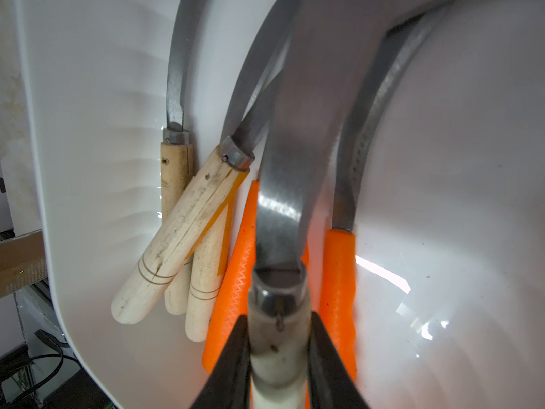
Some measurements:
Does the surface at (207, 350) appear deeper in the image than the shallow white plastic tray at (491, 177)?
Yes.
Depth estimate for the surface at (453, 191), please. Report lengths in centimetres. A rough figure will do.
10 cm.
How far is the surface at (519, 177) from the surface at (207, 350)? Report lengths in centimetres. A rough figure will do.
21 cm.
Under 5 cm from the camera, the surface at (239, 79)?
No.
